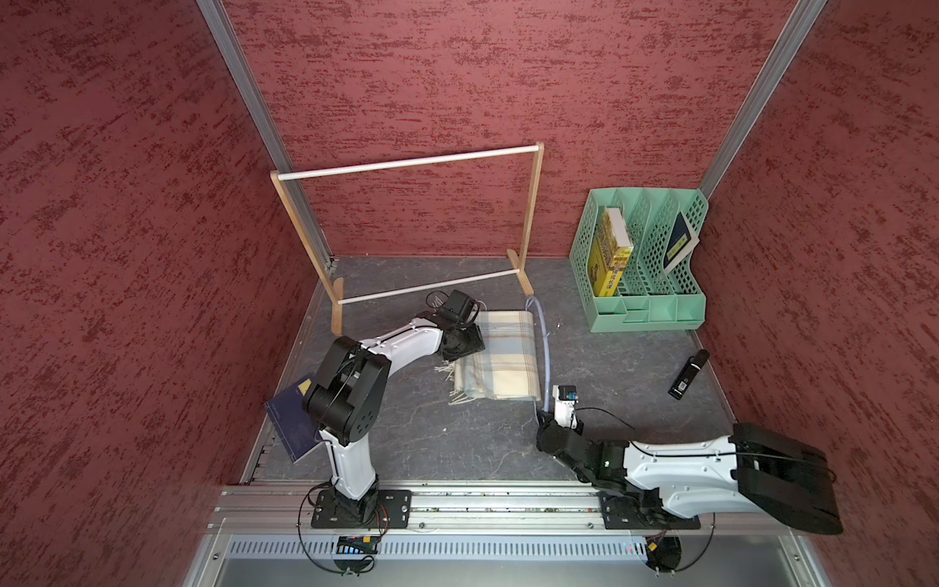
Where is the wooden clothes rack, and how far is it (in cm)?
(339, 302), 108.2 cm
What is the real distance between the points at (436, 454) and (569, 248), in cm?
77.8
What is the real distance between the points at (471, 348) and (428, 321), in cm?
20.4
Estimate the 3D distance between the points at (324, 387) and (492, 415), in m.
0.493
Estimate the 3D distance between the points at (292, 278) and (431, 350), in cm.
63.0
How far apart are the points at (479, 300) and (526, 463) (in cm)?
48.6
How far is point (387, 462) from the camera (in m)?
0.817
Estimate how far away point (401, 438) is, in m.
0.852
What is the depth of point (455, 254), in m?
1.273
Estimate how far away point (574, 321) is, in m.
1.078
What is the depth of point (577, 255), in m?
1.163
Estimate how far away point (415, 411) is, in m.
0.893
